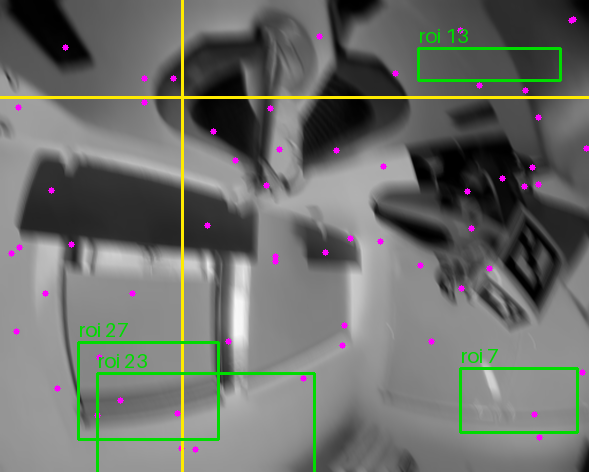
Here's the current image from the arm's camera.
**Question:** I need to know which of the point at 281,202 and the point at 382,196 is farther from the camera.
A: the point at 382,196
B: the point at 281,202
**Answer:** B

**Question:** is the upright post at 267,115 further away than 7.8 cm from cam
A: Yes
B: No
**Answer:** A

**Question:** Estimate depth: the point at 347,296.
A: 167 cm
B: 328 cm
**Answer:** A

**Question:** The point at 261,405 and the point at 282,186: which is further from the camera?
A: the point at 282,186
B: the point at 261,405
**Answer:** B

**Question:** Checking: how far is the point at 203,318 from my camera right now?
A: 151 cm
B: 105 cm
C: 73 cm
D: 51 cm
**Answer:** C

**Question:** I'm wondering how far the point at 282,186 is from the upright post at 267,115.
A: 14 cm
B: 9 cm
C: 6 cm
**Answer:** B

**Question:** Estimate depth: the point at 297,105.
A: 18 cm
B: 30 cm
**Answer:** B

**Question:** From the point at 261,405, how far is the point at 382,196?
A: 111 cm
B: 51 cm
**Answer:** A

